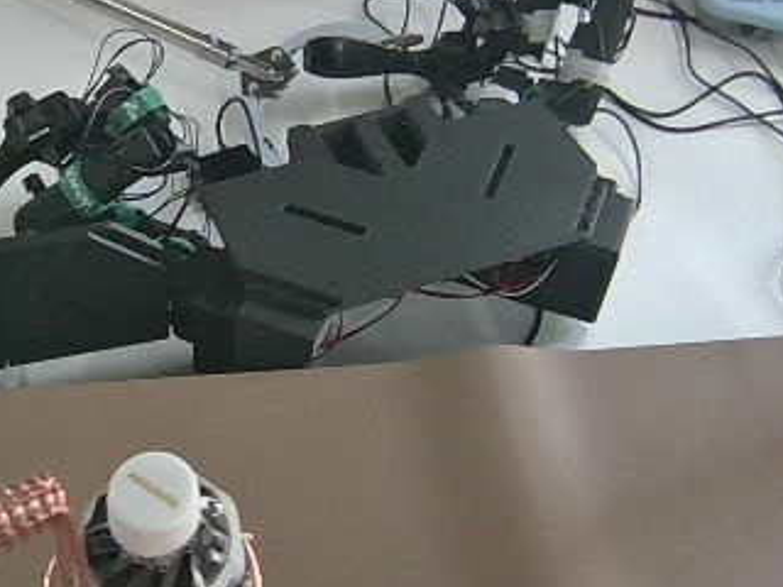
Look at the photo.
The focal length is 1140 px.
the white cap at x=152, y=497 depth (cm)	37.1
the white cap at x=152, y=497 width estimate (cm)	3.0
